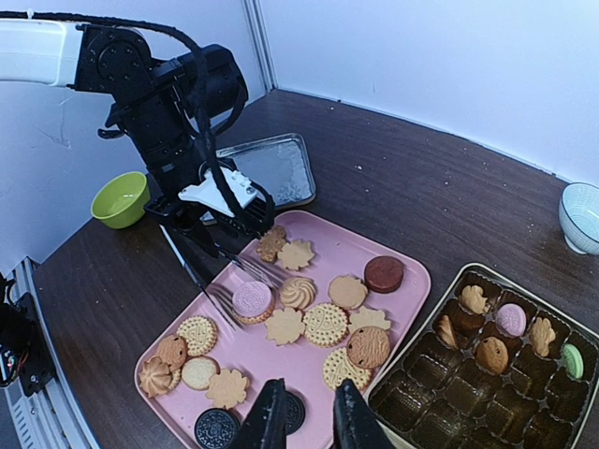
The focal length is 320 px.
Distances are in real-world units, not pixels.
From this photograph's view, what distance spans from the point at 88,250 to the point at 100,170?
182 millimetres

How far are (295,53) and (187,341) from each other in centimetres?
65.5

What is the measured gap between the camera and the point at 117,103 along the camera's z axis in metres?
0.230

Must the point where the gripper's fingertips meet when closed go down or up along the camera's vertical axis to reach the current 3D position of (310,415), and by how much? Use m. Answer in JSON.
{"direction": "down", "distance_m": 0.126}

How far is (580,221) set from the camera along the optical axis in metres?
0.324

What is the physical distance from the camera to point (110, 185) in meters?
0.495

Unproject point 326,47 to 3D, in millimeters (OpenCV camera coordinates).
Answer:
(48, -377, 616)

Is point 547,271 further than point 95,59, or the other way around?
point 547,271

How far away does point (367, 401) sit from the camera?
216 mm

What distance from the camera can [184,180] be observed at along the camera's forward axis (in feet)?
0.987

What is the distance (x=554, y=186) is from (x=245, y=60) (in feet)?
2.382

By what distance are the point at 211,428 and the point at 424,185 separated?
41.4 centimetres

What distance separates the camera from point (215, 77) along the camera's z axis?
0.270 m

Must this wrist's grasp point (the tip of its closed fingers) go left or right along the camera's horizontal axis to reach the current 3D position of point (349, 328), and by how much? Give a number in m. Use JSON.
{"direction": "right", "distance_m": 0.044}

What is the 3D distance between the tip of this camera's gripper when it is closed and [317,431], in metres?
0.207

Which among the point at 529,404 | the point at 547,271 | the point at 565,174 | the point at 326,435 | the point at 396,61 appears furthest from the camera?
the point at 396,61

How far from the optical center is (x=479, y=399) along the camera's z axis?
21.0 centimetres

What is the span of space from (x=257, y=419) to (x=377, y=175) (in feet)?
1.448

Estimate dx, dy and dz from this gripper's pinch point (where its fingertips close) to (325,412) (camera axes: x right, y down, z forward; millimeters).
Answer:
(18, 122, 167)

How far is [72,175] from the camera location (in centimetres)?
50.6

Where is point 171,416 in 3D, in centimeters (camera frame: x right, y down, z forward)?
(-13.8, 20.3, 26.8)

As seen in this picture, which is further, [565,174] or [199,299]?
[565,174]

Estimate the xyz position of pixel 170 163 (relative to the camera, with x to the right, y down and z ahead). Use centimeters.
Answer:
(-12.9, -5.7, 28.6)

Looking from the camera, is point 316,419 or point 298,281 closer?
point 316,419

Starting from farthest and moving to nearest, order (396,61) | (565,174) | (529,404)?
(396,61) → (565,174) → (529,404)

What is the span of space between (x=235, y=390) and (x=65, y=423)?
0.247 m

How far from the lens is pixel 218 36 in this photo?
0.632m
